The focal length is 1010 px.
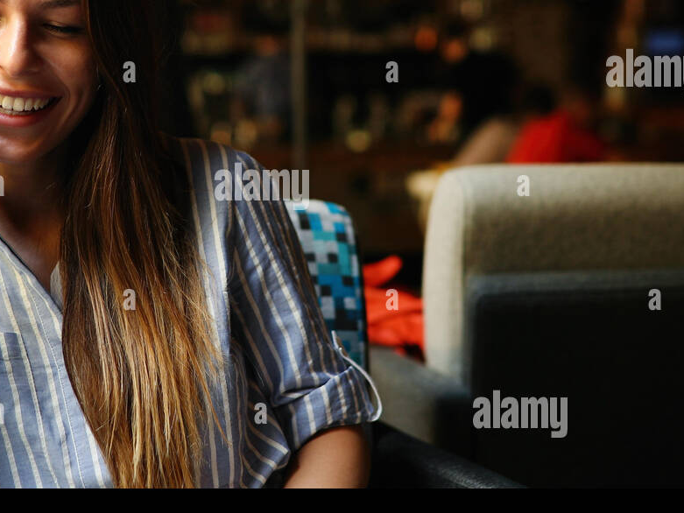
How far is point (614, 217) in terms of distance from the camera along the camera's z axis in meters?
1.92

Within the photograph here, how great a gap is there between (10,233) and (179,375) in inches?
10.2

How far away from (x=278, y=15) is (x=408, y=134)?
1.42 metres

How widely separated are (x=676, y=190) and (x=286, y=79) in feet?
17.6

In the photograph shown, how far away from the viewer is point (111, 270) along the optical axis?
3.70 ft

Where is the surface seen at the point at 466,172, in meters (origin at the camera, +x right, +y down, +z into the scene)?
(0.23, -0.16, 1.89)

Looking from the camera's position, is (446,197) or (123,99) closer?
(123,99)

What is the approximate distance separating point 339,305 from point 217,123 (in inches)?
232

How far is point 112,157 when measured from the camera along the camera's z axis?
1148 millimetres

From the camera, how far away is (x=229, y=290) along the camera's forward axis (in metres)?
1.22

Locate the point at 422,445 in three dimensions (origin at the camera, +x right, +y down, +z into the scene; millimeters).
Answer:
(111, 263, 1429)

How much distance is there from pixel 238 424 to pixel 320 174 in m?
5.69

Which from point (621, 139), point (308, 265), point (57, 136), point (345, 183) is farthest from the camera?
point (621, 139)

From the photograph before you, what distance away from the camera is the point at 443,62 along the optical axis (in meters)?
8.43

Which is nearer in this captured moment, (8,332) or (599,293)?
(8,332)

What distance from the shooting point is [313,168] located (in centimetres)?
678

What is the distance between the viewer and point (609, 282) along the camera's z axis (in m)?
1.85

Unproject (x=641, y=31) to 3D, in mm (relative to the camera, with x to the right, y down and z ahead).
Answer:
(2774, -2090, 9576)

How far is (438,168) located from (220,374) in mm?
4781

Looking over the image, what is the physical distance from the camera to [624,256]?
1.94 metres

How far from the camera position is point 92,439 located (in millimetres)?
1089

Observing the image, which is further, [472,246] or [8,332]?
[472,246]

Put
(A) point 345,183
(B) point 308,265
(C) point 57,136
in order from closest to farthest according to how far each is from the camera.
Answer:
(C) point 57,136 < (B) point 308,265 < (A) point 345,183
